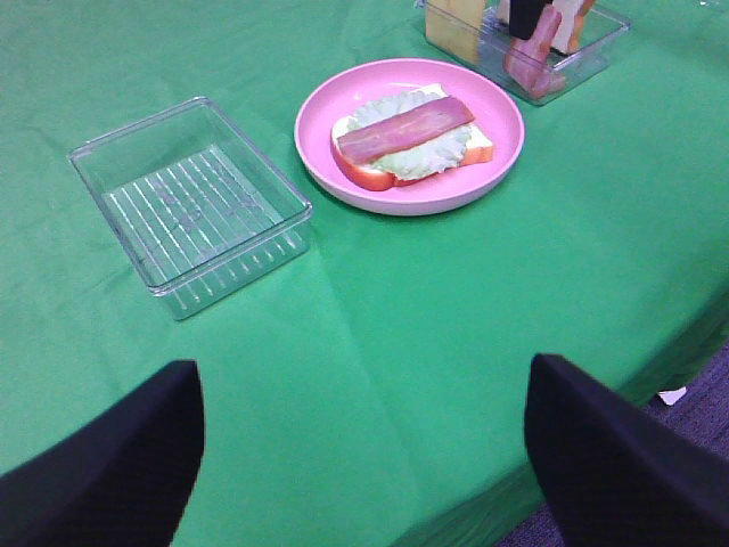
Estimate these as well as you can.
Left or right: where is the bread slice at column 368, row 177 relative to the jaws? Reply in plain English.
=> For alignment with the bread slice at column 368, row 177, the direction of travel is right.
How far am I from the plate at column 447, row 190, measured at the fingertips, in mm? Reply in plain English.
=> The gap between the jaw tips and the plate at column 447, row 190 is about 396 millimetres.
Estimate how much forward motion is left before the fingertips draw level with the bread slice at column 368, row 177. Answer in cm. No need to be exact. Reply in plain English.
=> Along where the gripper points, the separation between its tips and the bread slice at column 368, row 177 is 39 centimetres.
